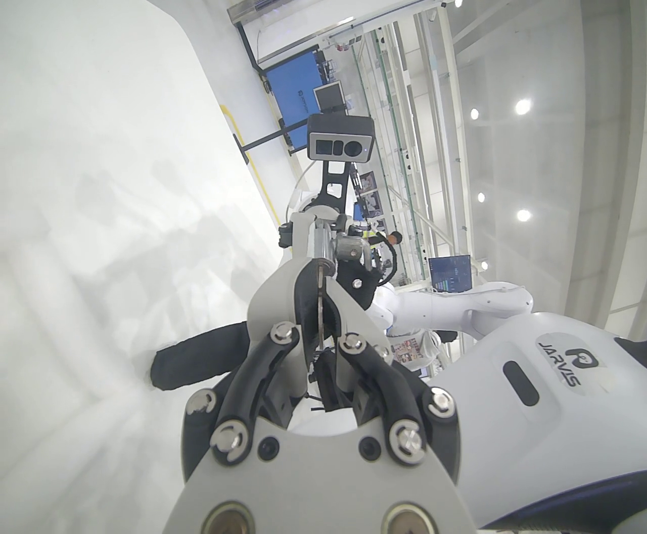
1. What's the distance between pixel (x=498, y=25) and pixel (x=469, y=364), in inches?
176.6 in
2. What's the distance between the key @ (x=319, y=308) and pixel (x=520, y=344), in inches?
15.1 in
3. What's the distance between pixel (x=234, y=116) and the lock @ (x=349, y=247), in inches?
111.3 in
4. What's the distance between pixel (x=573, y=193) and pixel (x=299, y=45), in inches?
155.5 in
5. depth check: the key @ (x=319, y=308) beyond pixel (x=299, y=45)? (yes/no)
no
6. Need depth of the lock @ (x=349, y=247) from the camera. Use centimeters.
19.3 cm
